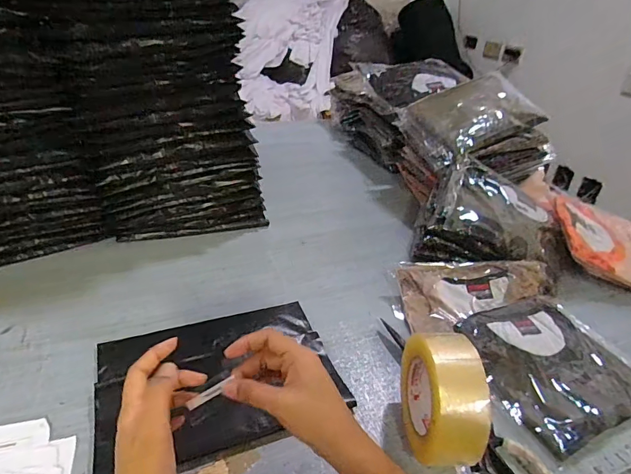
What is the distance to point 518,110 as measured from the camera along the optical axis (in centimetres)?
87.7

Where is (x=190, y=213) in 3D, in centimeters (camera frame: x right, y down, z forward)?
(-22.8, -4.4, 76.6)

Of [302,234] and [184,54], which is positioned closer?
[184,54]

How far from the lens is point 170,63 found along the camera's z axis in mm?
617

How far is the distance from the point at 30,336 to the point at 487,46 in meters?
2.500

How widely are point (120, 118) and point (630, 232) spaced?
92.7 cm

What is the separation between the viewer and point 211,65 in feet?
2.123

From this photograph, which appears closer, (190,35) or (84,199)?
(190,35)

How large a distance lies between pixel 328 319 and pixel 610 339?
0.422 metres

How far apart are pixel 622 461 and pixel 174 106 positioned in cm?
74.3

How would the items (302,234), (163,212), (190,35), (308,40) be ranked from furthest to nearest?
(308,40) > (302,234) > (163,212) > (190,35)

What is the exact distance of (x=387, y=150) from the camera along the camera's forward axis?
110.0 cm

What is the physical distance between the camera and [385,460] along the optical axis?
332mm

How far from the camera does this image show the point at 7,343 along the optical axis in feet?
1.751

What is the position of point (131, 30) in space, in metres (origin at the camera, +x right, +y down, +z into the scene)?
(-0.247, -0.277, 0.567)

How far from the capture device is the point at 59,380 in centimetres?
49.5

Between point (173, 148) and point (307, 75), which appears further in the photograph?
point (307, 75)

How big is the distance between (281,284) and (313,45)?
1810 mm

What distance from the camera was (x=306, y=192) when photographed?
96.6cm

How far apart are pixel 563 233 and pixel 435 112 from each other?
0.351 meters

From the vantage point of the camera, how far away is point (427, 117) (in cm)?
89.3

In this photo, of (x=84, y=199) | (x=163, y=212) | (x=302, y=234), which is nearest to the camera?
(x=84, y=199)

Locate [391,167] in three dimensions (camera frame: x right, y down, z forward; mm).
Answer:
(199, -182, 1108)
